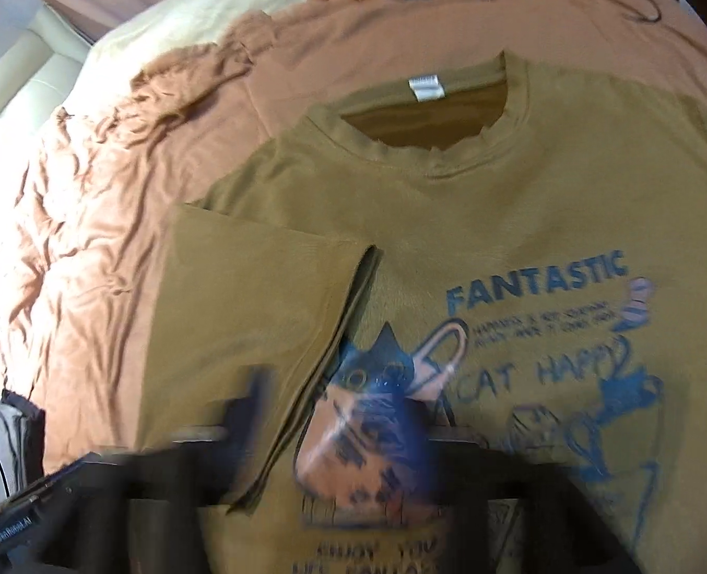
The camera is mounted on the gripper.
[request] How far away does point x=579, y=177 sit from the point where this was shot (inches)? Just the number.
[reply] 6.5
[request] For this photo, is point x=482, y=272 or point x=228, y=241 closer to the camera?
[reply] point x=482, y=272
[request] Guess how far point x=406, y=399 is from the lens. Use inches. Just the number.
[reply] 6.1
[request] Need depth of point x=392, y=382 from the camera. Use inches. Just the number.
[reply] 6.4
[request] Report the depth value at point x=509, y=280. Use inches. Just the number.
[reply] 6.4
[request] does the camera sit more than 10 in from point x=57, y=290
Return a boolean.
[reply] true
